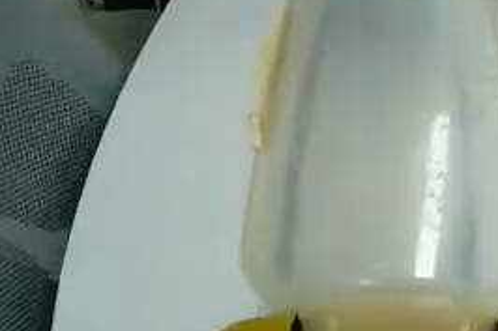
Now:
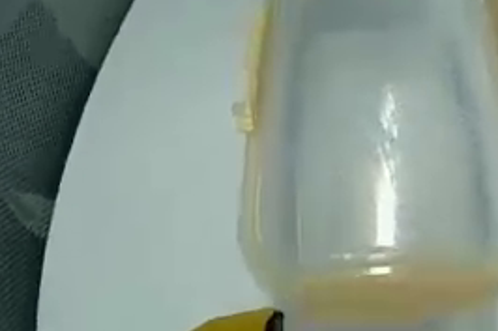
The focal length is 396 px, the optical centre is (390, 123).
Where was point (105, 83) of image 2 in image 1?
[73, 277]
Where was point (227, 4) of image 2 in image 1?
[208, 201]
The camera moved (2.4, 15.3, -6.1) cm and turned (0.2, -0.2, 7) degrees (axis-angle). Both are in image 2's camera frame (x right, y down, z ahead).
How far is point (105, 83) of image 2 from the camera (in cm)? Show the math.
Match in image 1: (73, 277)
Lens distortion: too large to triangulate
Depth: about 23.8 cm
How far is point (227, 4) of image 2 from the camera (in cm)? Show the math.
Match in image 1: (208, 201)
Lens distortion: too large to triangulate
Depth: about 27.8 cm
